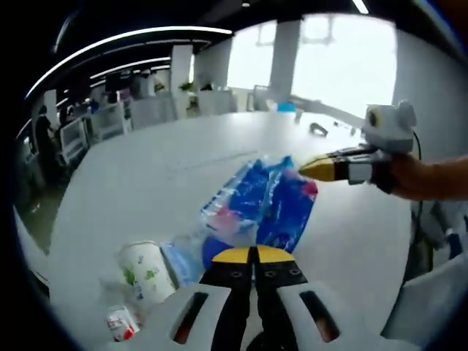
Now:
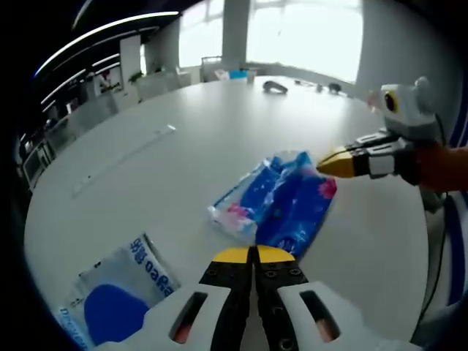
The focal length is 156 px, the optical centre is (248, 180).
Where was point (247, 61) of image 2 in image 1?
[292, 93]
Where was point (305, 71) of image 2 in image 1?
[342, 112]
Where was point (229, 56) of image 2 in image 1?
[276, 86]
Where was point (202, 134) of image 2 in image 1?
[277, 159]
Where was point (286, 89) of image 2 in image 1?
[327, 132]
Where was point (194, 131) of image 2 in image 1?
[271, 156]
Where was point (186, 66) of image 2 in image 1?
[234, 87]
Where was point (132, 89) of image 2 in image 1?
[182, 97]
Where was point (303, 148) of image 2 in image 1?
hidden
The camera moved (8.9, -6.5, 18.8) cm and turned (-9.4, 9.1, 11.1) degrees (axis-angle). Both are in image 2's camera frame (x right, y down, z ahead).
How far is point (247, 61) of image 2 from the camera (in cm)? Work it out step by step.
Match in image 1: (292, 93)
Lens distortion: too large to triangulate
Depth by eye ≈ 200.9 cm
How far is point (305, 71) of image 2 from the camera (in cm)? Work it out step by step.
Match in image 1: (342, 112)
Lens distortion: too large to triangulate
Depth by eye ≈ 162.1 cm
